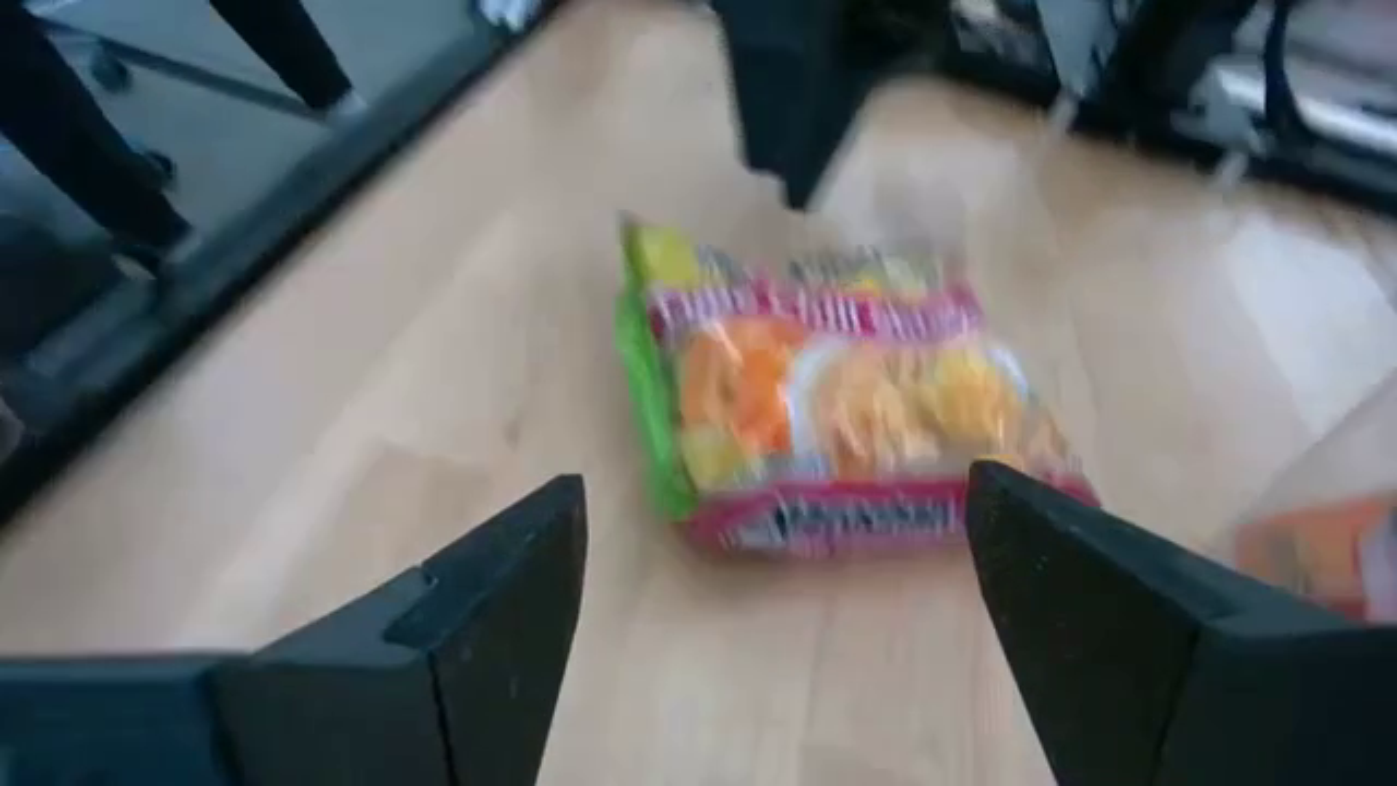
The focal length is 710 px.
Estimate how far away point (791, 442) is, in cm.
17.7
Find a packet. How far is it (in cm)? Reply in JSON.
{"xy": [826, 383], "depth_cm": 19.0}
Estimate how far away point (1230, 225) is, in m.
0.393
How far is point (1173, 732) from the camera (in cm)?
6.5
